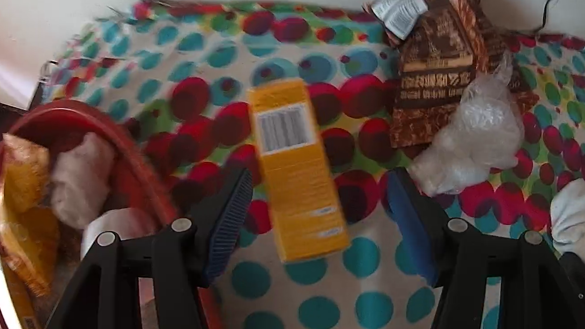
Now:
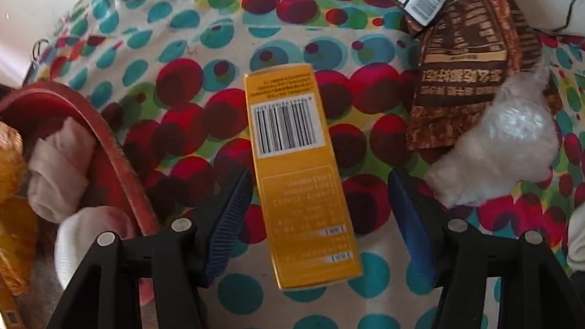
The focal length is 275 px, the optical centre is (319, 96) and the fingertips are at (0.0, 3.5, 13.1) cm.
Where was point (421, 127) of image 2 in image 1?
[402, 127]
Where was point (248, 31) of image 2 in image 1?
[248, 51]
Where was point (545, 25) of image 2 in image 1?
[522, 26]
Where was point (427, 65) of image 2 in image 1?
[406, 73]
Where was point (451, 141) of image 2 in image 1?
[430, 138]
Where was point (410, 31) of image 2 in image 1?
[390, 44]
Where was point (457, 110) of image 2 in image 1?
[433, 110]
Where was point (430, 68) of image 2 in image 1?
[408, 76]
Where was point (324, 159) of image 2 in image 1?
[315, 154]
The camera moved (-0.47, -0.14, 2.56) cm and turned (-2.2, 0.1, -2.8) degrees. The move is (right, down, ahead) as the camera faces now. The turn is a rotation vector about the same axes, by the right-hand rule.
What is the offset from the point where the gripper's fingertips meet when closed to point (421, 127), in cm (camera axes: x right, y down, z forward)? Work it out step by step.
In image 1: (402, 127)
Lens distortion: too large to triangulate
Depth ≈ 14.7 cm
Right of the camera ≈ 5.7 cm
Down from the camera ≈ 1.7 cm
From the fingertips = (right, down, depth) - fingertips = (5.7, 1.7, 14.7) - (0.0, 3.5, 13.1) = (5.7, -1.8, 1.6) cm
Between the fingers? no
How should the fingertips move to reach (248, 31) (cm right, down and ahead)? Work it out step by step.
In image 1: (248, 51)
Lens distortion: small
With the camera's turn undone = (248, 51) rotated by (2.2, -0.1, 2.8) degrees = (250, 37)
Shift in y = 37 - 31 = 6 px, too small to triangulate
Depth ≈ 18.4 cm
Right of the camera ≈ -4.9 cm
Down from the camera ≈ -4.5 cm
From the fingertips = (right, down, depth) - fingertips = (-4.9, -4.5, 18.4) - (0.0, 3.5, 13.1) = (-4.9, -8.0, 5.3) cm
Between the fingers? no
